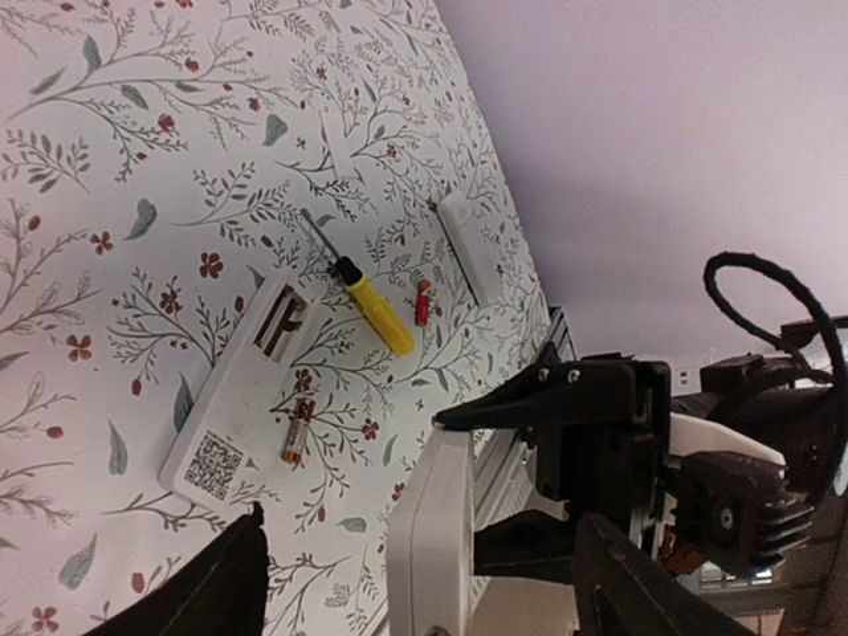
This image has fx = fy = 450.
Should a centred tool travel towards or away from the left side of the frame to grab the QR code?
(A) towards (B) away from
A
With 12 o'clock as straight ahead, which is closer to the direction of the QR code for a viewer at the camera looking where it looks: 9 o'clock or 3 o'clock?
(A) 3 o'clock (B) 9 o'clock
B
